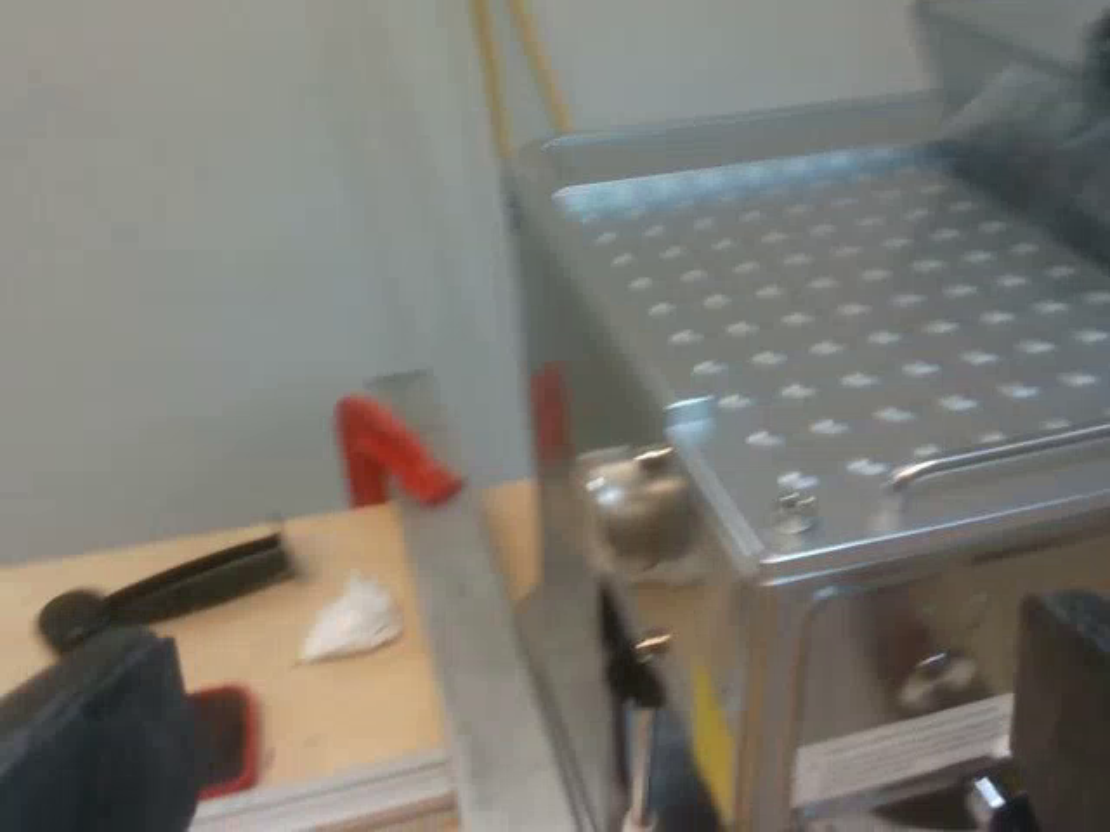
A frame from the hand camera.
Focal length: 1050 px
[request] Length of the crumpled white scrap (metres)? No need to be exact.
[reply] 0.06 m
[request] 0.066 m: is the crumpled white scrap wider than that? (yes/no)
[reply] no
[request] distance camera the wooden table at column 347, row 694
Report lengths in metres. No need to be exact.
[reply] 0.60 m
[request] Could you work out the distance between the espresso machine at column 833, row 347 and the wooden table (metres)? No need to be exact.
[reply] 0.41 m
